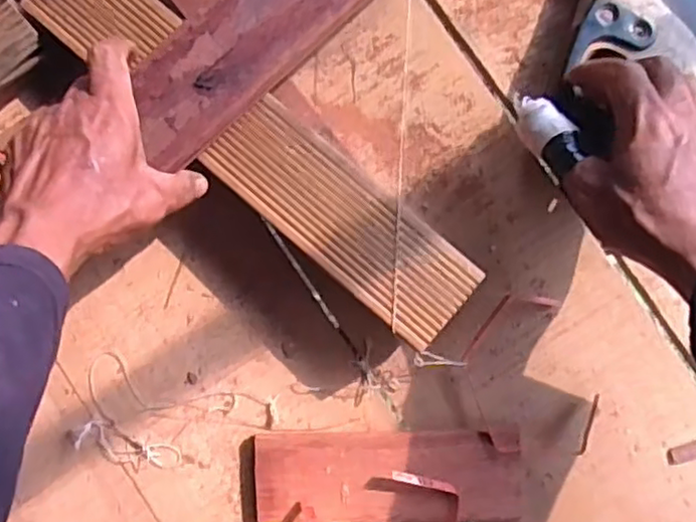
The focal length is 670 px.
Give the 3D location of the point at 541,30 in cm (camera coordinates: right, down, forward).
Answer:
(14.3, -17.2, 51.7)

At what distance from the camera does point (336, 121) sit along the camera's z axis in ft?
1.68

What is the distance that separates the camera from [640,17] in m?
0.49

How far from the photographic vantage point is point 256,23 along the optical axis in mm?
423

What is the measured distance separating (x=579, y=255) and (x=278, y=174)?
231 millimetres

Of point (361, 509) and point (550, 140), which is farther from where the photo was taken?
point (361, 509)

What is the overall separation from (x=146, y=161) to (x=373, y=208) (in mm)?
151

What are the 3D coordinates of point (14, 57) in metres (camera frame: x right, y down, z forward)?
(-0.246, -0.150, 0.474)

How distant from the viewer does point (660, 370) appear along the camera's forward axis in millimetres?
509

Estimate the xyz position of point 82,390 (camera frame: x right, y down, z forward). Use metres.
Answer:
(-0.204, 0.100, 0.500)

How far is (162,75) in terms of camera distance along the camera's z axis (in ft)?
1.38

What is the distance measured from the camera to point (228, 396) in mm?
504

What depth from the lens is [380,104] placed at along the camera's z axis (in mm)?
512

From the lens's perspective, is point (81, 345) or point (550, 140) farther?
point (81, 345)

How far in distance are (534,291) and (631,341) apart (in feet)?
0.26

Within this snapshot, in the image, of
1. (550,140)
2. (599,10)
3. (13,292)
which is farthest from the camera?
(599,10)

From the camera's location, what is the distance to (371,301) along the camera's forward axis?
0.45m

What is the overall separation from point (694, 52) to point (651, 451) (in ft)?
0.93

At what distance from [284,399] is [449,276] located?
0.517 feet

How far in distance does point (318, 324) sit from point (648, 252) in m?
0.23

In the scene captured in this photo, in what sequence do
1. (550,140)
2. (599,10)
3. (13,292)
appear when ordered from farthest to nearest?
(599,10) → (550,140) → (13,292)

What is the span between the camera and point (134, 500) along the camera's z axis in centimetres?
49.9

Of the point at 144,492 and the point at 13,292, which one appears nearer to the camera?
the point at 13,292
